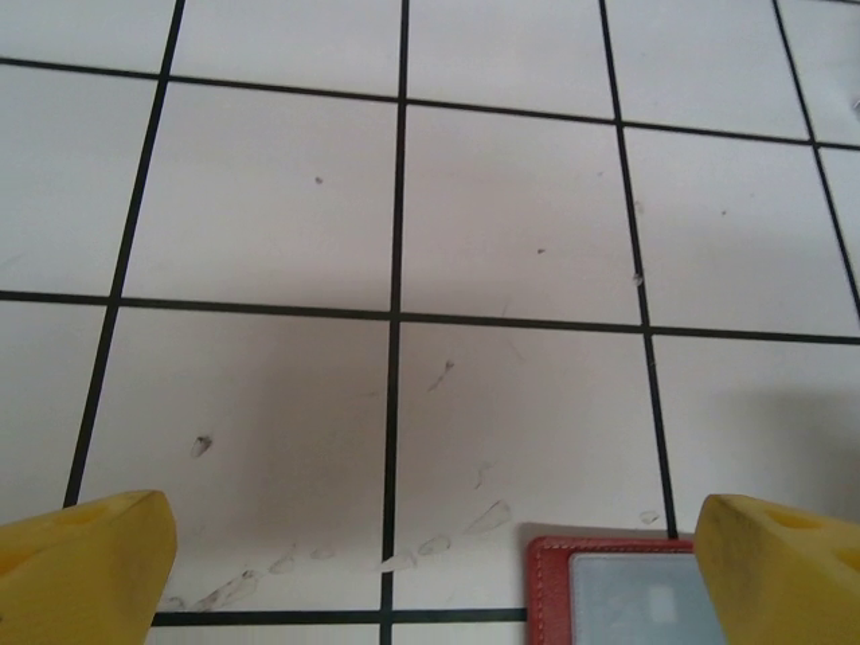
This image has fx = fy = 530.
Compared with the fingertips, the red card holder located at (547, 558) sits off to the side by 38 mm to the right.
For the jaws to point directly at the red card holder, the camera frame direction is down.
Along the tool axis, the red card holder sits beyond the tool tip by 55 mm.
